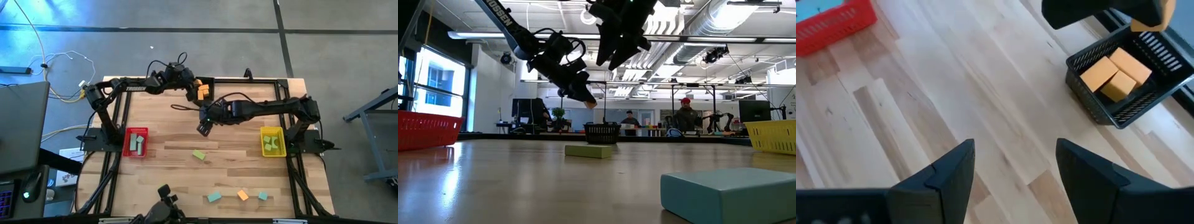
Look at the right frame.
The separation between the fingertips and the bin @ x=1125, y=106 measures 0.273 m.
